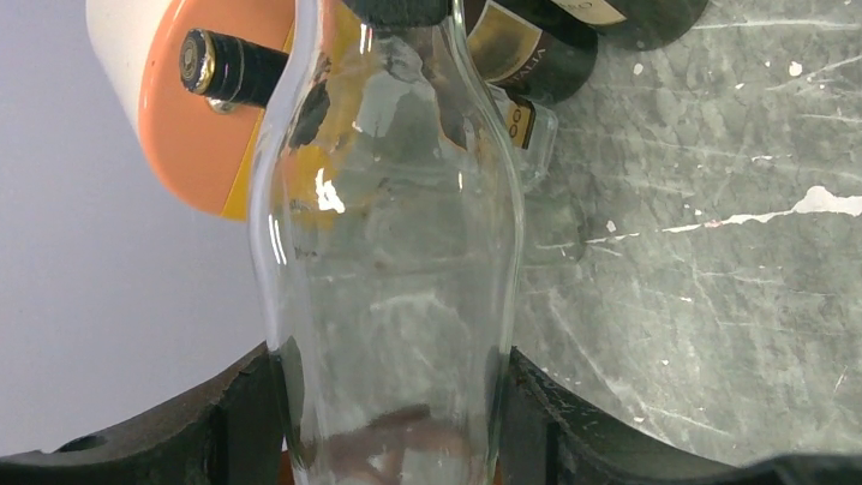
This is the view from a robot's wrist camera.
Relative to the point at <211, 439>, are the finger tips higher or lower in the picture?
In the picture, the finger tips appear higher than the point at <211, 439>.
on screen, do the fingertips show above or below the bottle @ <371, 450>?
In the photo, the fingertips are above the bottle @ <371, 450>.
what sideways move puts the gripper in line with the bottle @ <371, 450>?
0.004 meters to the left, more or less.
